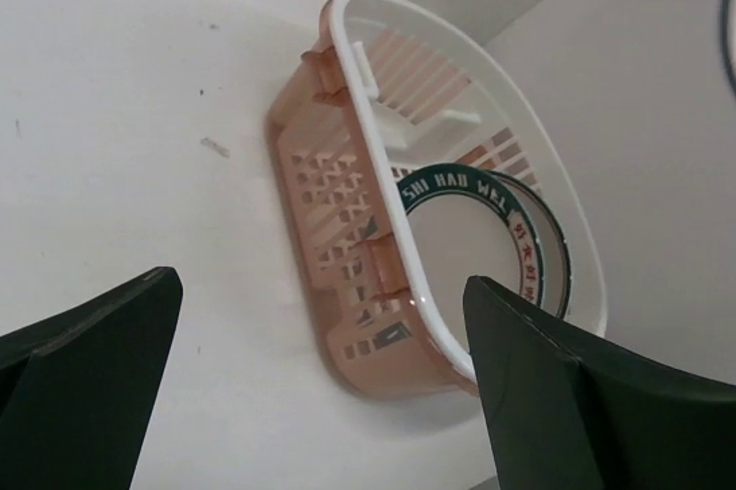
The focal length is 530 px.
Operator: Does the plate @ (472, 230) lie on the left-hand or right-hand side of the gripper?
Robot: right
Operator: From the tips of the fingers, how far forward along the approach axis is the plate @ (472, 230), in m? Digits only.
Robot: 0.21
